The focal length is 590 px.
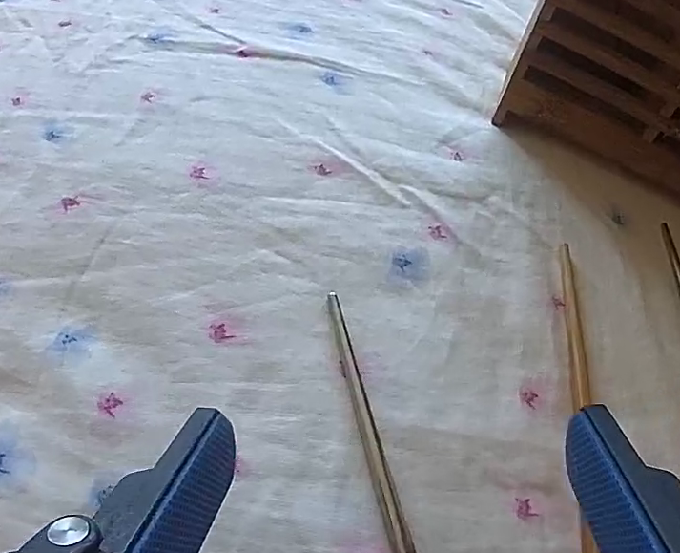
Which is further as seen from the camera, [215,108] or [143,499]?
[215,108]

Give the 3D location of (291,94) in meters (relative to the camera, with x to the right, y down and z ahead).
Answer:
(-0.021, -0.075, 0.236)

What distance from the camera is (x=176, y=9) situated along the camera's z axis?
259 mm

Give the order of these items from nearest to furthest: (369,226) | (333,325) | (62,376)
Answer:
(62,376) < (333,325) < (369,226)

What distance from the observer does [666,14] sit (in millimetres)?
189

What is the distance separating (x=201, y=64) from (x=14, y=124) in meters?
0.084

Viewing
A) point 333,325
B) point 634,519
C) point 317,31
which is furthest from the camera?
point 317,31

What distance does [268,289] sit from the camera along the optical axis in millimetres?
180

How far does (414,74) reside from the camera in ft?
0.870

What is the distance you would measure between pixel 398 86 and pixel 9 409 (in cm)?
20.5

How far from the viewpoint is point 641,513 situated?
0.249 feet

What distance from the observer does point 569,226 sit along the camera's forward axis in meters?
0.226

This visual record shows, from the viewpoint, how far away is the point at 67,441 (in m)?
0.139

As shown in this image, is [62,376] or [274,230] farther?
[274,230]

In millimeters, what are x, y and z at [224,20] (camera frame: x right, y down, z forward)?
(-57, -121, 260)

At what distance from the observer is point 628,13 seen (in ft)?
0.647

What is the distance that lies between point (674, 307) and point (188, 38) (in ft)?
0.794

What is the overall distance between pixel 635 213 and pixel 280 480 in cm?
19.5

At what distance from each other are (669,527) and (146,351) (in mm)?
136

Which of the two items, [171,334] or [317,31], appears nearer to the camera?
[171,334]

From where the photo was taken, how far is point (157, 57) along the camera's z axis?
235 millimetres

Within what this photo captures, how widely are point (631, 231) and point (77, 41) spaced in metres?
0.261

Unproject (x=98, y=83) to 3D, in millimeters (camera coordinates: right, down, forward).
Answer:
(-100, -77, 218)
